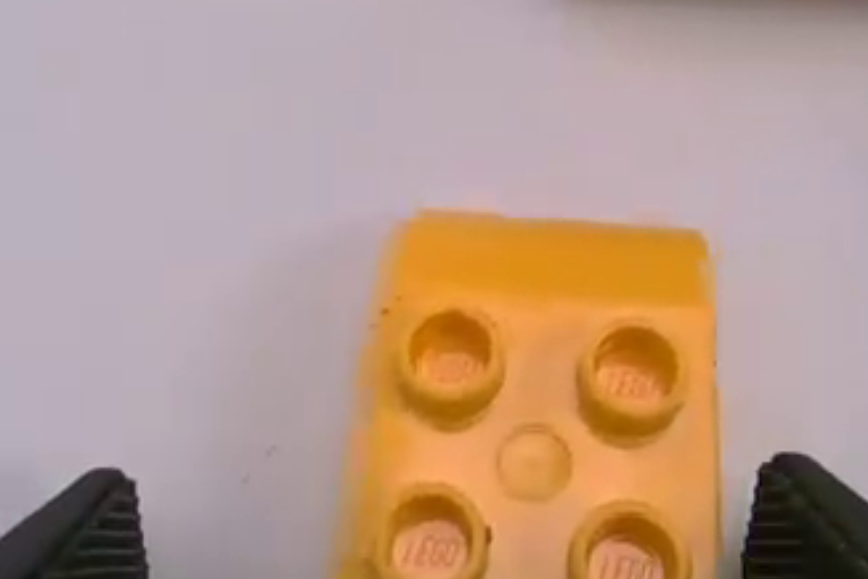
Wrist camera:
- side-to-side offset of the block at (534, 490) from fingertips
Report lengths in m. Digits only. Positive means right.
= +0.007
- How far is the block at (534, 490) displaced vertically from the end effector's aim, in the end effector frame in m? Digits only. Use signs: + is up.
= +0.008
